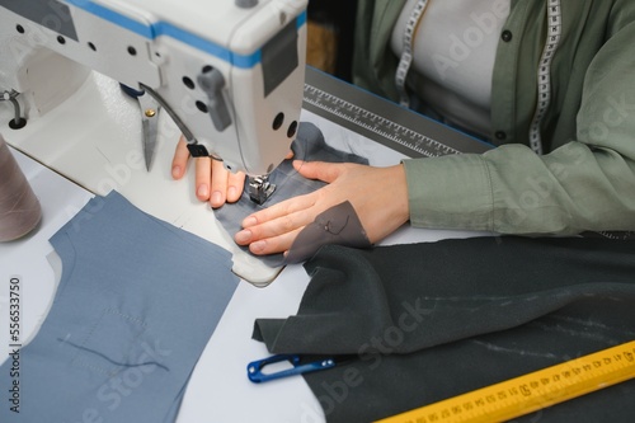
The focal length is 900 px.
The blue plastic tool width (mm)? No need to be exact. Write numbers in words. Twenty-one millimetres.
